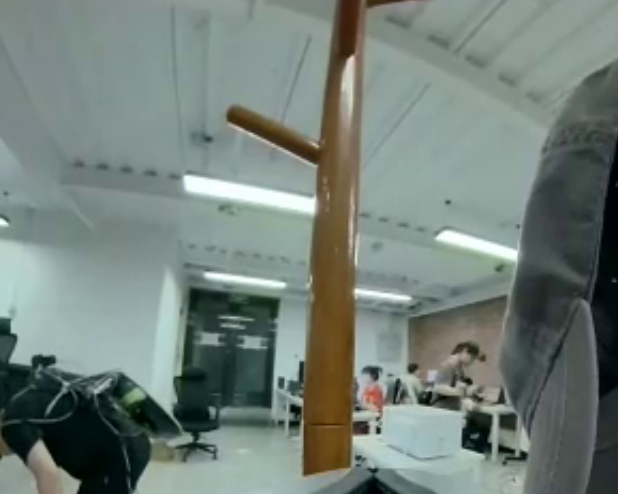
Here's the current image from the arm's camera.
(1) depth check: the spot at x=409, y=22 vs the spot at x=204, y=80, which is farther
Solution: For the spot at x=409, y=22 versus the spot at x=204, y=80, the deeper object is the spot at x=204, y=80.
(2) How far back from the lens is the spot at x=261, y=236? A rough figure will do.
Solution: The spot at x=261, y=236 has a depth from the camera of 4.1 m.
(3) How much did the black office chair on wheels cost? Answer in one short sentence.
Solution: The photo can't show what the chair cost.
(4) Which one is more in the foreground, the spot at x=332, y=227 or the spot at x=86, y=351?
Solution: Comparing the spot at x=332, y=227 and the spot at x=86, y=351, the smaller distance from the camera belongs to the spot at x=332, y=227.
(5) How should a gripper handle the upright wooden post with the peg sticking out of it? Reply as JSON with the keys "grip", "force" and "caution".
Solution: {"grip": "close around the main post, away from the peg", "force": "firm but moderate", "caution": "the glossy surface may be slippery, and the pegs could catch on nearby things"}
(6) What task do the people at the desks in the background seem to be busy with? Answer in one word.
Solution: Working
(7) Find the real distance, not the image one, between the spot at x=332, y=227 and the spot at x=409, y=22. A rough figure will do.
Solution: The estimated distance from the spot at x=409, y=22 to the spot at x=332, y=227 is 1.7 m.
